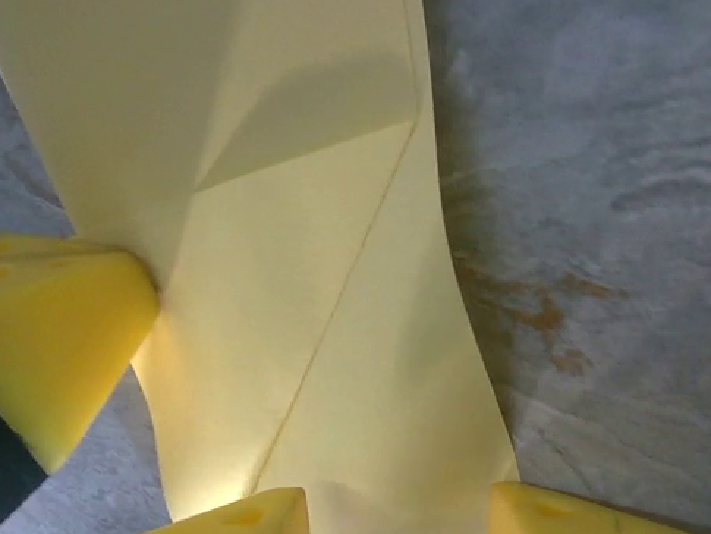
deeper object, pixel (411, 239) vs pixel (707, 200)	pixel (411, 239)
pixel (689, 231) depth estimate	2.4 in
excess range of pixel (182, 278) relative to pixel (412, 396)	1.0 in
